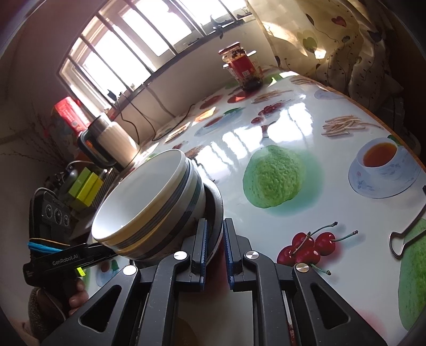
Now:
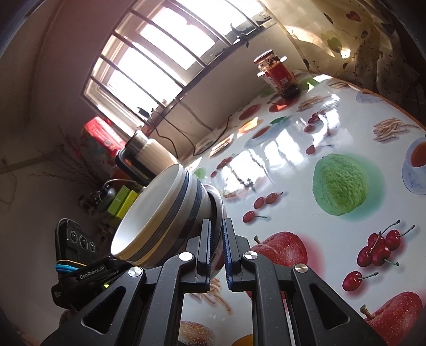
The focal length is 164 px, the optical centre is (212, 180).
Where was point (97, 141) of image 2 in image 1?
[65, 122]
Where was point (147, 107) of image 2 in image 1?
[116, 90]
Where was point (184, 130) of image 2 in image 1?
[147, 115]
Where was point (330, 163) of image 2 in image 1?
[267, 154]
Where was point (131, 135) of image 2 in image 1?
[96, 117]
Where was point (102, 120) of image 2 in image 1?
[73, 100]
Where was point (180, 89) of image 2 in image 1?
[149, 75]
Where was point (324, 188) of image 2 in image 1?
[254, 178]
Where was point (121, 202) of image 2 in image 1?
[82, 184]
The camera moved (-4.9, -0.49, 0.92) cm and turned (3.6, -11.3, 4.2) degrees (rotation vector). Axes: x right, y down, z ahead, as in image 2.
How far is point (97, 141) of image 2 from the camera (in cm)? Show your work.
In image 1: (65, 122)
Lens distortion: too large to triangulate
Estimated depth ≈ 67.0 cm
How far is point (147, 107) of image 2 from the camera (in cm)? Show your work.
In image 1: (116, 90)
Lens distortion: too large to triangulate
Estimated depth ≈ 73.1 cm
